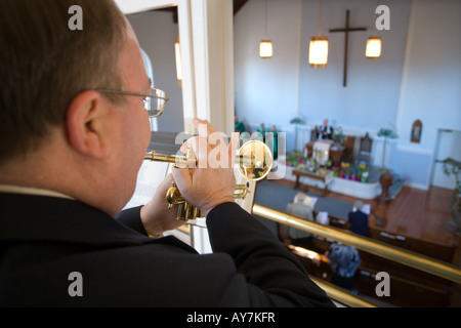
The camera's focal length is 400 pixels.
[request] Teleop here, how wide is the trumpet bell at (x=254, y=160) so I can set the jaws, in cm?
[reply] 10.5 cm.
